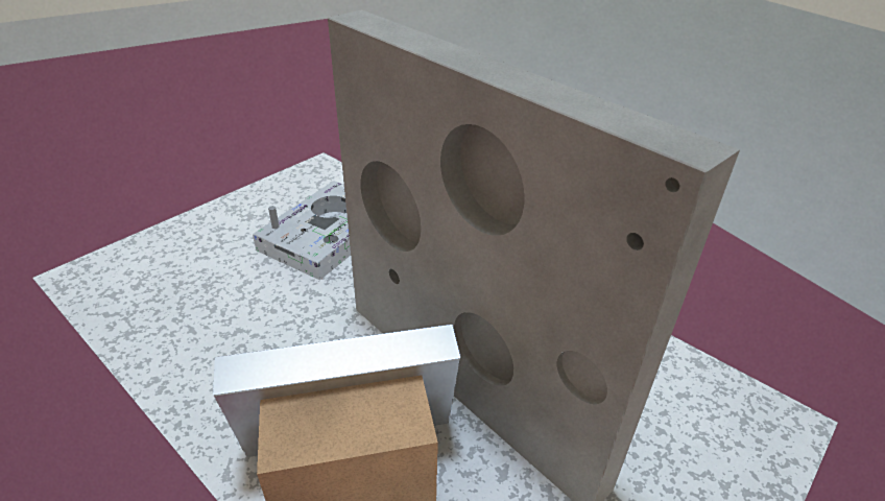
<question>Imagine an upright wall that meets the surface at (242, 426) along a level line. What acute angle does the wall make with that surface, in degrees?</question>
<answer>13</answer>
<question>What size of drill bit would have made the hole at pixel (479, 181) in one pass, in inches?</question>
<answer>2.1</answer>
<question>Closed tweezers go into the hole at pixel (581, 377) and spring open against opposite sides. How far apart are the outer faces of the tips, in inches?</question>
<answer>1.1</answer>
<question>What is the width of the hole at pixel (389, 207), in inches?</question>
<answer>2.2</answer>
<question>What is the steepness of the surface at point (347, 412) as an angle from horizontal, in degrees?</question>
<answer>0</answer>
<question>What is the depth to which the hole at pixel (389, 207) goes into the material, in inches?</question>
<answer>0.5</answer>
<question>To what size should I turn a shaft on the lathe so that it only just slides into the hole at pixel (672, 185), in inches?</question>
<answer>0.2</answer>
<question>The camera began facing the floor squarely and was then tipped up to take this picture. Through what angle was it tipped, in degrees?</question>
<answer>52</answer>
